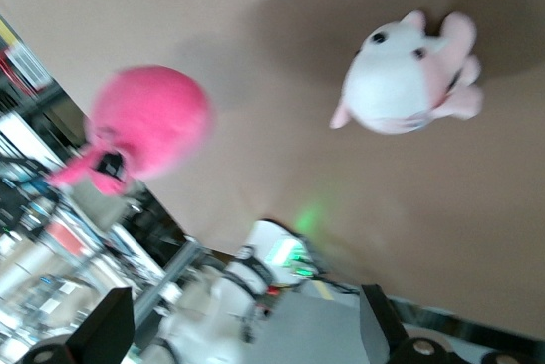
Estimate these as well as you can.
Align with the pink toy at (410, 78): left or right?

right

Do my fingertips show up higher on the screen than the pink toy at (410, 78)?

no

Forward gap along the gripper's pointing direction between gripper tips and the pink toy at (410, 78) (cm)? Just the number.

21.6

